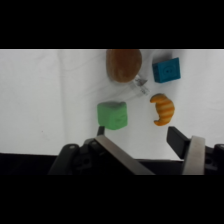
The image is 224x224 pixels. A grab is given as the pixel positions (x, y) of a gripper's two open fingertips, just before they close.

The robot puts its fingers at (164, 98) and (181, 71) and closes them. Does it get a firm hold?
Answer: No

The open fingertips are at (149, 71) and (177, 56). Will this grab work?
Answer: Yes

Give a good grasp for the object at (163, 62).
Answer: [[155, 84], [174, 56]]

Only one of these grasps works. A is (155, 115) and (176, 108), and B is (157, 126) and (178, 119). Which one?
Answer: A

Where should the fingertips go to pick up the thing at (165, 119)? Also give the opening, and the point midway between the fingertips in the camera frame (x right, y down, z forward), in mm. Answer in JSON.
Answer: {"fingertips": [[154, 112], [176, 105]], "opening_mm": 75, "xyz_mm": [176, -15, 406]}

